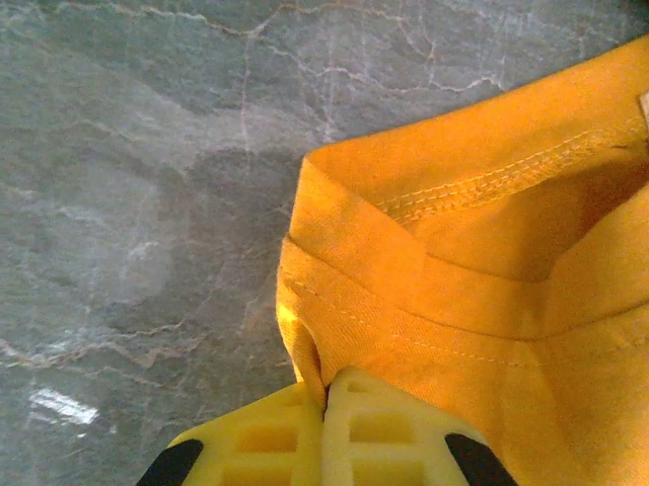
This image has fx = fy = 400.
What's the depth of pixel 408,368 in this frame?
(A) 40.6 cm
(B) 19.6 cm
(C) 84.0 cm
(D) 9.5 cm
D
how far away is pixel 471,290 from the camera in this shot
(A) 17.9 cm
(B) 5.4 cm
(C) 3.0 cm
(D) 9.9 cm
D
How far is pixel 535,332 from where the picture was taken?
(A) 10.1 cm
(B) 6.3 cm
A
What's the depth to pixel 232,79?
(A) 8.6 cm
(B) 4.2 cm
A
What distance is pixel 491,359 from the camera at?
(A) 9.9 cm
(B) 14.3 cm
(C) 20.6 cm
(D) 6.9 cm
A
